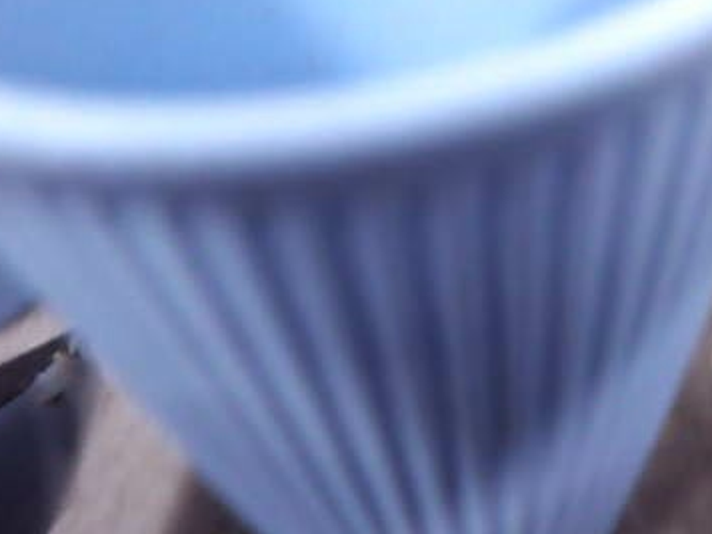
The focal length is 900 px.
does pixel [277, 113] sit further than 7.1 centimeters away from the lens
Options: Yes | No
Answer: No
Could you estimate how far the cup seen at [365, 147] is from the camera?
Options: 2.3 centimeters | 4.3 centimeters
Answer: 4.3 centimeters
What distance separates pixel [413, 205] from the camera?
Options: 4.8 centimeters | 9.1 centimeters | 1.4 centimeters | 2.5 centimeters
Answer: 4.8 centimeters
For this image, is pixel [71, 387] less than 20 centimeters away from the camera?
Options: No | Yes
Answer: Yes
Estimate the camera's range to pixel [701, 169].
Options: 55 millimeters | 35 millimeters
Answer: 55 millimeters
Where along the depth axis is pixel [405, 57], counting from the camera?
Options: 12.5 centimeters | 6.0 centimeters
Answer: 12.5 centimeters
